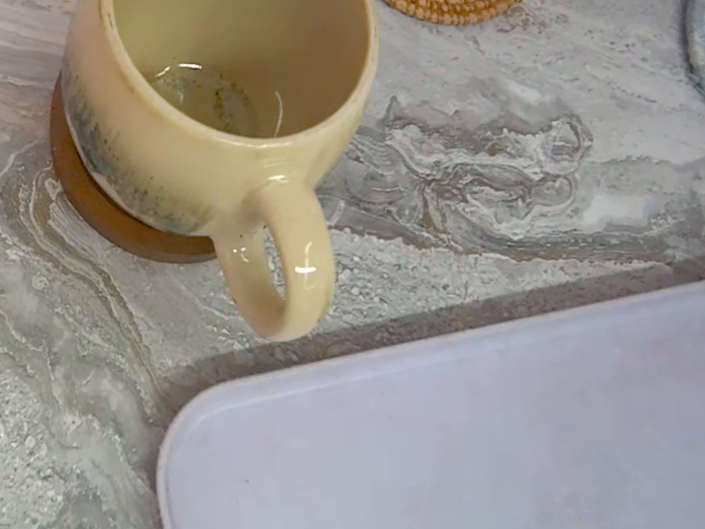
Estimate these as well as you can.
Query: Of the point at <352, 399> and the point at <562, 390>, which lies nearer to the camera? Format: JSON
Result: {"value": "point at <352, 399>"}
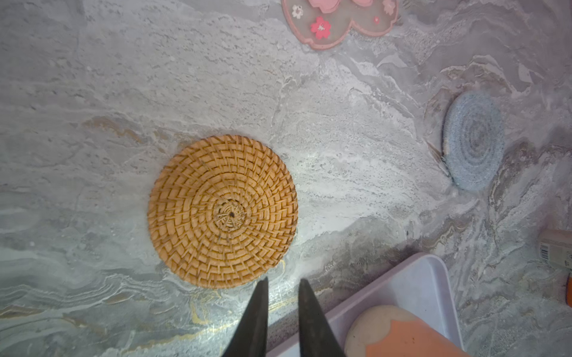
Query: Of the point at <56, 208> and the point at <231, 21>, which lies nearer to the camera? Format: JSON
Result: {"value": "point at <56, 208>"}
